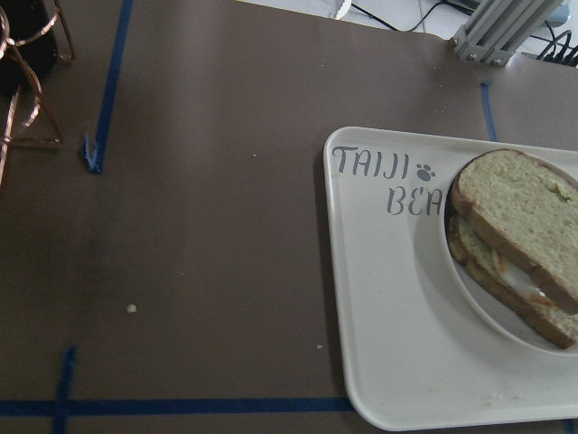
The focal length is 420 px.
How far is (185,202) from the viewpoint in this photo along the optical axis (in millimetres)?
356

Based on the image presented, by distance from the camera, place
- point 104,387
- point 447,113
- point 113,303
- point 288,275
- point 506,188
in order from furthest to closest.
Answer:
point 447,113 > point 506,188 > point 288,275 > point 113,303 > point 104,387

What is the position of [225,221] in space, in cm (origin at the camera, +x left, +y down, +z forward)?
(5.5, 0.1, 35.8)

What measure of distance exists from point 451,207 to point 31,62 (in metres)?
0.394

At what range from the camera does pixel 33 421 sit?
0.907 feet

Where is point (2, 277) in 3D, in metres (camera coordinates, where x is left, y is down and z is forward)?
(0.210, 0.042, 0.306)

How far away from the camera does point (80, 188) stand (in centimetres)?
34.2

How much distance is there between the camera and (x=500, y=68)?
0.509 m

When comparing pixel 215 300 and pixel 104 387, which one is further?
pixel 215 300

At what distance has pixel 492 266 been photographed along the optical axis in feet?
1.228

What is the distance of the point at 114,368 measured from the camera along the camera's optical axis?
11.75 inches

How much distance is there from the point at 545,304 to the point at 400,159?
18.4 cm

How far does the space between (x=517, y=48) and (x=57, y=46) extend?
495 millimetres

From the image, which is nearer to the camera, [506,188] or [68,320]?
[68,320]

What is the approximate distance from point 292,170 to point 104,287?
188 millimetres

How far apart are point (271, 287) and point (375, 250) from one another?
0.331ft

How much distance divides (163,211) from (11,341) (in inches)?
5.53

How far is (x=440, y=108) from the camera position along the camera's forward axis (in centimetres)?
46.1

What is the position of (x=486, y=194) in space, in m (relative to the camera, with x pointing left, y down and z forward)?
(-0.180, -0.023, 0.384)

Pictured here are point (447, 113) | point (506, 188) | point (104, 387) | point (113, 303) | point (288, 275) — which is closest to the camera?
point (104, 387)

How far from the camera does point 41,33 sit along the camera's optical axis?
345 mm

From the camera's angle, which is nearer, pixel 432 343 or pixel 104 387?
pixel 104 387

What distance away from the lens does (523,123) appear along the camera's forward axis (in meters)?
0.481
